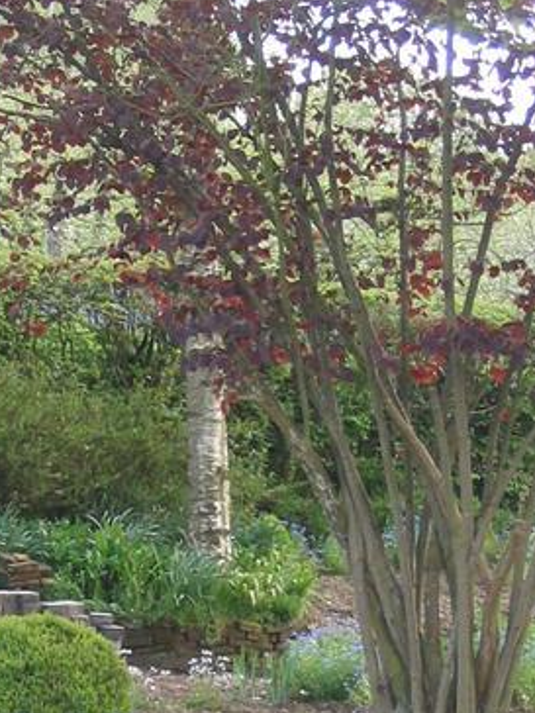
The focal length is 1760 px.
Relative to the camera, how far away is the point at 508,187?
7004mm

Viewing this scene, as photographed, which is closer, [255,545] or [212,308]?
[212,308]

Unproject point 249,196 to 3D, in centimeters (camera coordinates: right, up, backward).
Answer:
(-7, 61, -686)

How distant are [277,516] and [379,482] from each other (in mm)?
875

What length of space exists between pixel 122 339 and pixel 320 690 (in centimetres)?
547

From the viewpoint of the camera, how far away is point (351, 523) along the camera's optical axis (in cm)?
718

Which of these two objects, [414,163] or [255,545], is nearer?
[414,163]

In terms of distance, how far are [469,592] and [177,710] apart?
1.89 metres

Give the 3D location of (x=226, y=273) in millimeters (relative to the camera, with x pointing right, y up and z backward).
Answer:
(-166, 333, -7157)

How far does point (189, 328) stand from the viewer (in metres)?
6.67

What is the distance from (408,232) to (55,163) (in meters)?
1.44

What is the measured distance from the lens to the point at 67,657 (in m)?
6.65

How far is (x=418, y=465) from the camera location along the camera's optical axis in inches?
271

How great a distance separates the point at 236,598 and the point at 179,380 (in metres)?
3.46

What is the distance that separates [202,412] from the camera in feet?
36.6

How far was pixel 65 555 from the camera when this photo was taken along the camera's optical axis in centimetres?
1062

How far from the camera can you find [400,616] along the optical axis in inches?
280

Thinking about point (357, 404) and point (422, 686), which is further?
point (357, 404)

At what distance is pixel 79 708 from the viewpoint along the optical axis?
6.62 metres

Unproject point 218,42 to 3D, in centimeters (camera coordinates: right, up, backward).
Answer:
(-18, 115, -661)

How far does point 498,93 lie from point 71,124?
1684 mm
